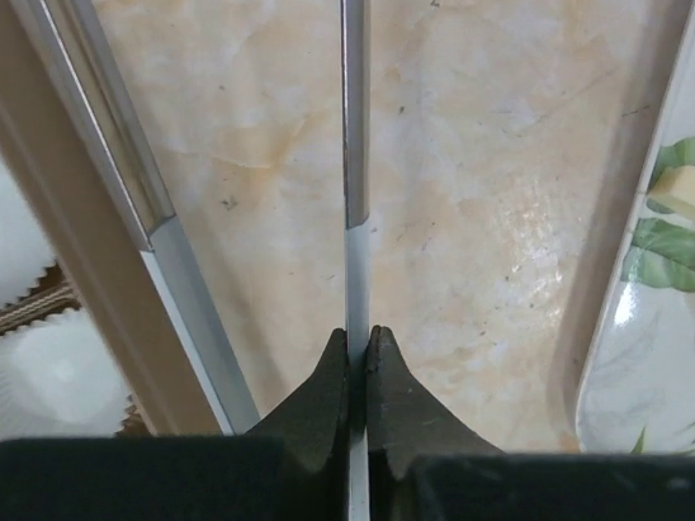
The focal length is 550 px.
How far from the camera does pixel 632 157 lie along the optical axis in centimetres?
24.4

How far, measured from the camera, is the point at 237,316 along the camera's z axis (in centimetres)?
26.1

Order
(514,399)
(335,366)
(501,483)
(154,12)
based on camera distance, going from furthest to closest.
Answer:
(514,399), (154,12), (335,366), (501,483)

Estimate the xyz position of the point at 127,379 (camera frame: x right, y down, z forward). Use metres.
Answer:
(-0.082, 0.045, 0.206)

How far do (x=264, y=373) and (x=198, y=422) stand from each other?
40mm

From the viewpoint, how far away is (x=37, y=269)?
244mm

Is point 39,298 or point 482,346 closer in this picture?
point 39,298

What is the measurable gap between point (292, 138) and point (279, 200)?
1.11 inches

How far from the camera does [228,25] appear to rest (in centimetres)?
23.9

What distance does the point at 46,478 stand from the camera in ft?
0.11

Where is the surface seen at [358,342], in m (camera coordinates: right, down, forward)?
(0.003, 0.020, 0.130)

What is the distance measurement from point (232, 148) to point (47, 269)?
94mm

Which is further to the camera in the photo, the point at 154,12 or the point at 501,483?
the point at 154,12

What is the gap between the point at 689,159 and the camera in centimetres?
23.8

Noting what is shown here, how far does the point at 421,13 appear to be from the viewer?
237mm

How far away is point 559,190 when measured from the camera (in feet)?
0.81

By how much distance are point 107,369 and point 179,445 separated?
0.824 feet

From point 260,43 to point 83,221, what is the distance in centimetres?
10.5

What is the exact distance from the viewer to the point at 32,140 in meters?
0.21

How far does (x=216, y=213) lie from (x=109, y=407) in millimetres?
106

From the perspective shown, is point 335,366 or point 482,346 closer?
point 335,366

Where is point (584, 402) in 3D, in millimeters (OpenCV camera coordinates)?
(114, 68, 258)

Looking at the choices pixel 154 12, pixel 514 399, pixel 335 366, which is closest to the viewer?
pixel 335 366
